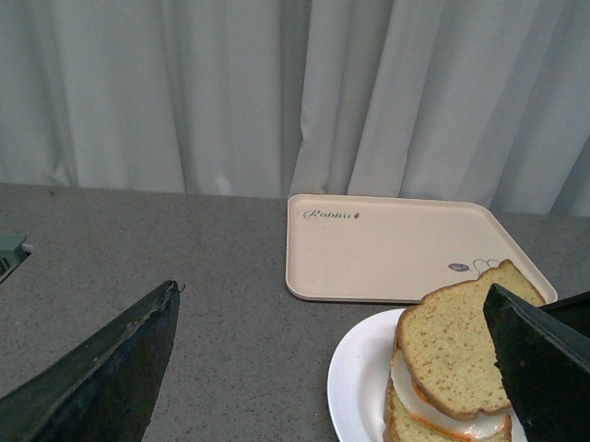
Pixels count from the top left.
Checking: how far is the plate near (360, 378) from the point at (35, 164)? 0.682 m.
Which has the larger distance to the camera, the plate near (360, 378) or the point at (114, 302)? The point at (114, 302).
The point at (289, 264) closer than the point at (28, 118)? Yep.
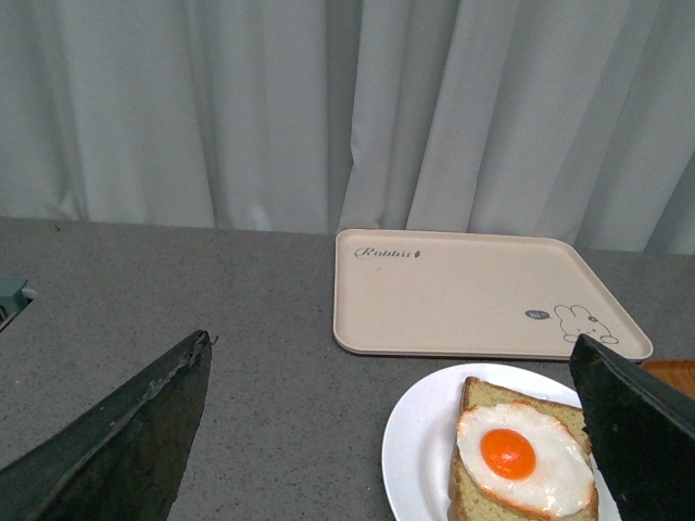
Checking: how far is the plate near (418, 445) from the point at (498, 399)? 0.086 m.
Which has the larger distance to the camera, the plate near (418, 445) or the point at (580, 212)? The point at (580, 212).
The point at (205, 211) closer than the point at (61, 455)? Nope.
